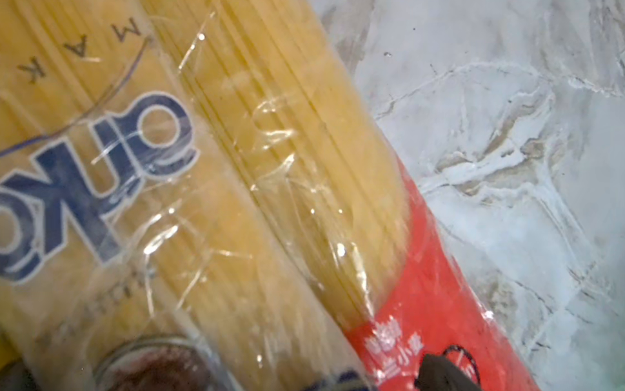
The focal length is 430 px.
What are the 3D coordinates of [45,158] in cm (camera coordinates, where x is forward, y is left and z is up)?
(7.2, 4.9, 0.6)

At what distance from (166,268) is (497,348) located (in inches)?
4.56

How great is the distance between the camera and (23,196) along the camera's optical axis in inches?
2.83

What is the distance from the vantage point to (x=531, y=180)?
0.711 feet

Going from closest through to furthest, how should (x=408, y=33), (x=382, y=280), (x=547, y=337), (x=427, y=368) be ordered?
1. (x=427, y=368)
2. (x=382, y=280)
3. (x=408, y=33)
4. (x=547, y=337)

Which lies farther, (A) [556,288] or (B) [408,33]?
(A) [556,288]

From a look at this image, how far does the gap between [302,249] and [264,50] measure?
0.162 feet

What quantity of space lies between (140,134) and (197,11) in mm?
39

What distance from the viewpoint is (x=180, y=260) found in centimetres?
8.1

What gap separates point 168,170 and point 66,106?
0.022 metres

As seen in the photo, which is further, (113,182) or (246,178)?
(246,178)

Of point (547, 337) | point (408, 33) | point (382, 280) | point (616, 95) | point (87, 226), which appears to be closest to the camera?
point (87, 226)

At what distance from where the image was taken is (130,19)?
3.13 inches

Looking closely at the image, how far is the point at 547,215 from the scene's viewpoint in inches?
8.63

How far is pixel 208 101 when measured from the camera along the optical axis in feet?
0.334

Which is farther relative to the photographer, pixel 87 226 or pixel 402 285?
pixel 402 285

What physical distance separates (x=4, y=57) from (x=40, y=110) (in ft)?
0.037

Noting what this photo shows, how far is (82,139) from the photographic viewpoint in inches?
2.89

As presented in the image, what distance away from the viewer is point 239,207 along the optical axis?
0.297 ft

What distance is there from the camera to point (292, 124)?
0.114 m

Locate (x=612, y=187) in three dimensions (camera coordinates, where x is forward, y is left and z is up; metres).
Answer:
(0.249, -0.144, 0.007)

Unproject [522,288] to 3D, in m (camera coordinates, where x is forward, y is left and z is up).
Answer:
(0.204, -0.083, -0.034)

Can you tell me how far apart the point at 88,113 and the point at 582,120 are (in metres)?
0.244
